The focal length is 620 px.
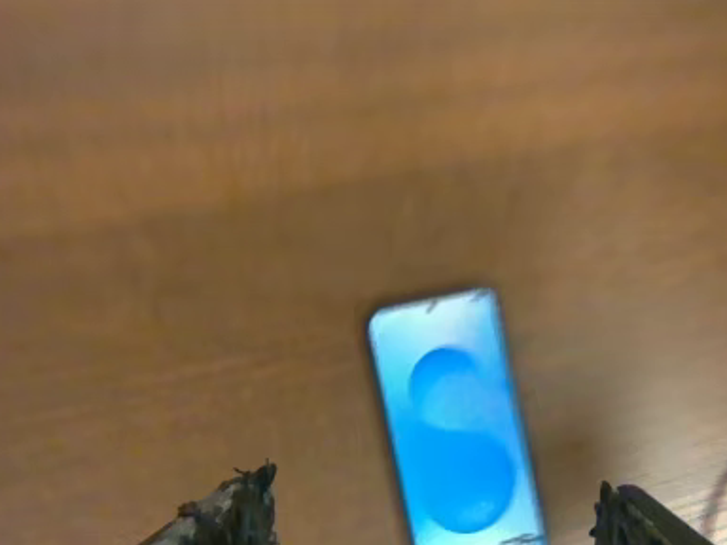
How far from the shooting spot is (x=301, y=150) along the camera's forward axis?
348mm

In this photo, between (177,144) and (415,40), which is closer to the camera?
(177,144)

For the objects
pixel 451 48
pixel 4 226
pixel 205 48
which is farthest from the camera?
pixel 451 48

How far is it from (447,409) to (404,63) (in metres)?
0.201

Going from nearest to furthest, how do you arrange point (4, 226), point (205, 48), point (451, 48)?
point (4, 226) → point (205, 48) → point (451, 48)

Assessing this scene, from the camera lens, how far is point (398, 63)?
0.364 metres

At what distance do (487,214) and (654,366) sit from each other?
5.65 inches

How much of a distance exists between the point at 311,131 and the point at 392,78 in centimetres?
5.8

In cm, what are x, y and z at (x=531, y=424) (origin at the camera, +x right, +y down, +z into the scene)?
(9.8, 8.9, 34.8)

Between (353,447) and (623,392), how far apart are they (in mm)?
169

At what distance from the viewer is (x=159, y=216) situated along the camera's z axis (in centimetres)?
33.2

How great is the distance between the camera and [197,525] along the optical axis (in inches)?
3.04

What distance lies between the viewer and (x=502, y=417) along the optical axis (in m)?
0.337

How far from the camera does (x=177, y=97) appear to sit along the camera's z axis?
1.119 ft

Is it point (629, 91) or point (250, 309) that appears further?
point (629, 91)

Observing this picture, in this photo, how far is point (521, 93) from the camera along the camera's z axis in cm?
37.4

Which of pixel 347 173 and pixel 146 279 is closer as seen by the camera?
pixel 146 279

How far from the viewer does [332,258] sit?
1.126 ft

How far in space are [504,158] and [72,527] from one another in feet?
0.983

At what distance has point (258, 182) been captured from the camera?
0.342 meters

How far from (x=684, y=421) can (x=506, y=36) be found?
0.875 feet

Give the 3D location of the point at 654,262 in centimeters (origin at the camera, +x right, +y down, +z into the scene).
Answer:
(18.6, -0.7, 37.4)

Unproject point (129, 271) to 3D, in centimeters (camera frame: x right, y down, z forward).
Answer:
(-11.6, 0.0, 32.7)
